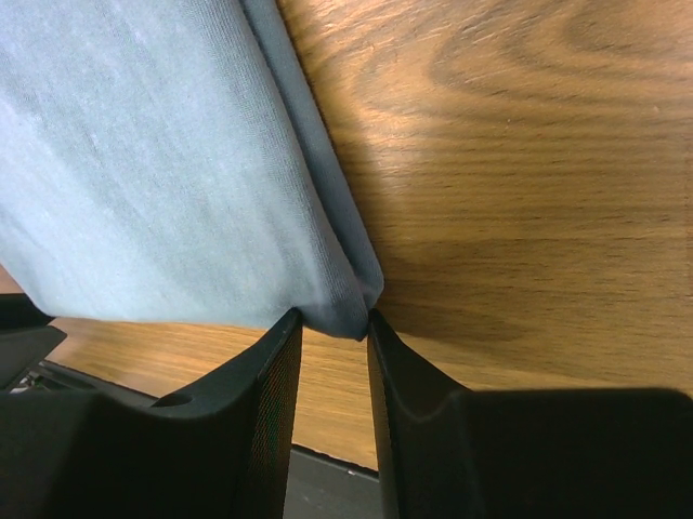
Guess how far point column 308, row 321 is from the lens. 14 cm
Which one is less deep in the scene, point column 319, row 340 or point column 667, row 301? point column 667, row 301
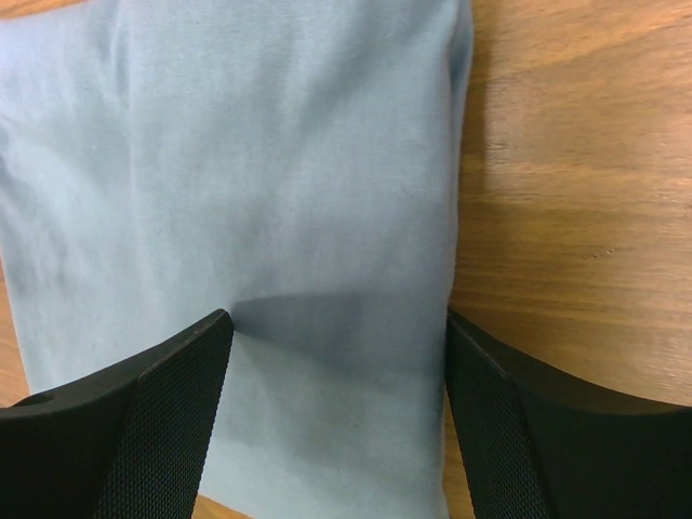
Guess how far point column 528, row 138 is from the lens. 12 cm
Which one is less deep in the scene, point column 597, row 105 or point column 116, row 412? point column 116, row 412
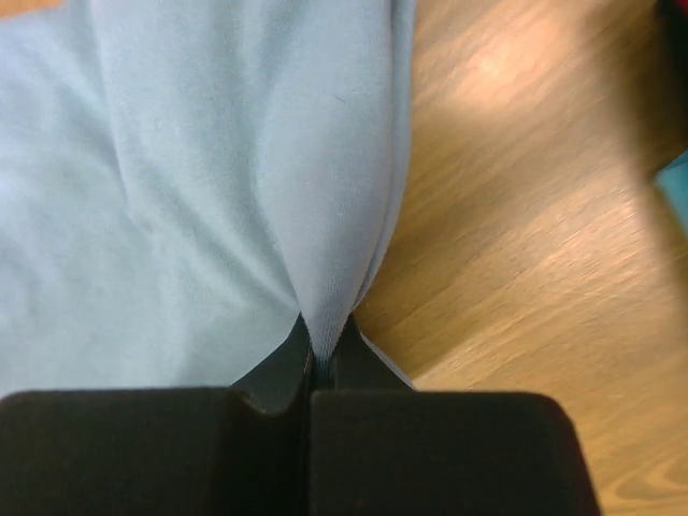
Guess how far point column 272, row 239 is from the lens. 17 cm
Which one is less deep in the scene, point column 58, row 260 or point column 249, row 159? point column 249, row 159
